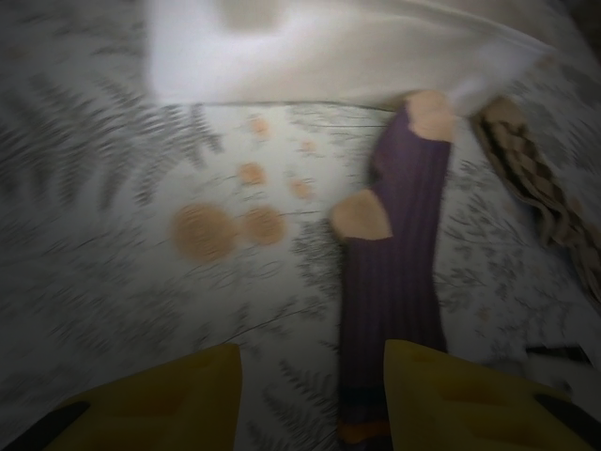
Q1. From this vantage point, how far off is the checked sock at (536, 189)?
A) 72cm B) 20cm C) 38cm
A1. C

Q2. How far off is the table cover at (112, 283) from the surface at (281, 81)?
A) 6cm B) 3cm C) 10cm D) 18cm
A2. D

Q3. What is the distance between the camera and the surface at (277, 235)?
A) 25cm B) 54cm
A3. A

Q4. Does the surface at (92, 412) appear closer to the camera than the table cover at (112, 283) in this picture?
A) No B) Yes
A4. B

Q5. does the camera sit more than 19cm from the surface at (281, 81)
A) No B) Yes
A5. B

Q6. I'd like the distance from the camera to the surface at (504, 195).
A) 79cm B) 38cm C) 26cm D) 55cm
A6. B

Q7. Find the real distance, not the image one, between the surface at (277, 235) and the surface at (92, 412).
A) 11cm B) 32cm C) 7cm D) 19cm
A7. D

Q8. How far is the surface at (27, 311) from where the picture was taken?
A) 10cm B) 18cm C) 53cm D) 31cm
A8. B

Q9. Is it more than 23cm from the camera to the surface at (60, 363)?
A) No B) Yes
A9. A

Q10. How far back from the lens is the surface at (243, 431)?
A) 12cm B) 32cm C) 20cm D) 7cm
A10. C

